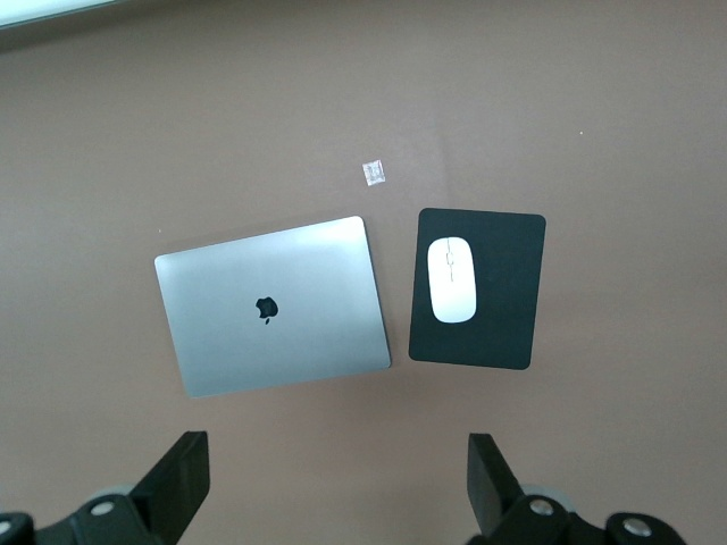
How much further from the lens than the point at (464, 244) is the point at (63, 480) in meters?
around 0.112 metres
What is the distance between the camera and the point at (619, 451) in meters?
around 0.584 metres
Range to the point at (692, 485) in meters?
around 0.579 metres
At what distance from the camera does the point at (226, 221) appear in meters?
around 0.607 metres
